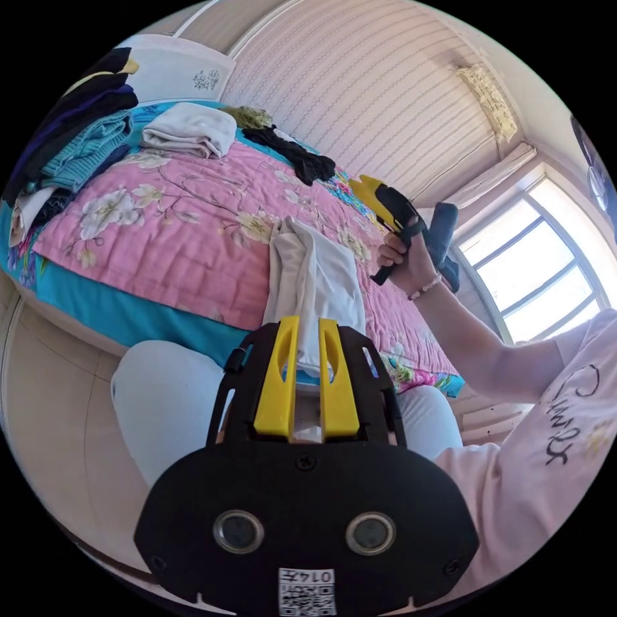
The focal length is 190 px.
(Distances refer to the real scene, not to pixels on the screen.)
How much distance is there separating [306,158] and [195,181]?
85.7 cm

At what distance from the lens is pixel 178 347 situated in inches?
9.31

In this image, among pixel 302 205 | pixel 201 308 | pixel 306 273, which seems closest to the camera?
pixel 201 308

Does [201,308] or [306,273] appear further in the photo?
[306,273]

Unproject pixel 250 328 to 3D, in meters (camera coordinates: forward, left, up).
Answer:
(0.302, 0.097, -0.033)

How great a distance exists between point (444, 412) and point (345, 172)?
233.5 centimetres

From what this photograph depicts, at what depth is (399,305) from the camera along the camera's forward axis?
68.4 cm

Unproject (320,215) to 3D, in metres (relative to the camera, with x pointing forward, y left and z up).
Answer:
(0.686, -0.046, 0.367)

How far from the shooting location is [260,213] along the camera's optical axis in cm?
44.5

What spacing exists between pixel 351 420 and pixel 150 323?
0.309m

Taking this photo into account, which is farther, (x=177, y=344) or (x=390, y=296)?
(x=390, y=296)

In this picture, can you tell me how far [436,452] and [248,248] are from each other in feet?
2.074

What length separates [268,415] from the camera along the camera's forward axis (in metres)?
0.062

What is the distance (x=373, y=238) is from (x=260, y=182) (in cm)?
64.5

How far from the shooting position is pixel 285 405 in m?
0.066

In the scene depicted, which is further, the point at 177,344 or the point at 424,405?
the point at 424,405

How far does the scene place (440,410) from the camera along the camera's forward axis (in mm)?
424

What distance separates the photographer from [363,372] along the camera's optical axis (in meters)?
0.080

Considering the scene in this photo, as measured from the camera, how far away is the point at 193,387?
21.8 cm

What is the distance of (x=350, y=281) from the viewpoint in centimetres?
47.0

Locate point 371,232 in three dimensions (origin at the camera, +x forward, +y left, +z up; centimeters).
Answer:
(96.3, -35.0, 43.0)

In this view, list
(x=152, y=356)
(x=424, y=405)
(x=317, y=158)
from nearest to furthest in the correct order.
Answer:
1. (x=152, y=356)
2. (x=424, y=405)
3. (x=317, y=158)

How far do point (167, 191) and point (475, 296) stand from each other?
244.4cm
